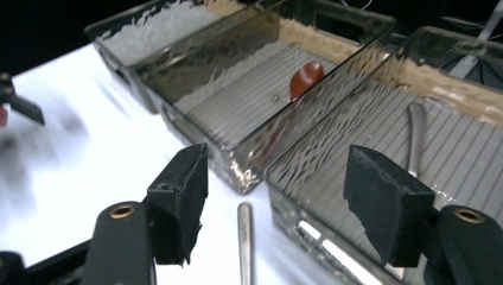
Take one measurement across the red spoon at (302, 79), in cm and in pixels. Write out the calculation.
Real span: about 5.4 cm
Edges: (289, 90), (321, 64)
Span in pixels = sqrt((321 - 289)^2 + (90 - 64)^2) = 41 px
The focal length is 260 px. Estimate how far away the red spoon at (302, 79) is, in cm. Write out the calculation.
Distance = focal length * real span / span in pixels = 260 * 5.4 / 41 = 34.2 cm
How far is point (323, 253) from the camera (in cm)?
18.5
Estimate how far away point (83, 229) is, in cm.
25.6
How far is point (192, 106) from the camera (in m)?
0.349
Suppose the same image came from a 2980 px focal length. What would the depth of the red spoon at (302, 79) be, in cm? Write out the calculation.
Distance = focal length * real span / span in pixels = 2980 * 5.4 / 41 = 392.5 cm
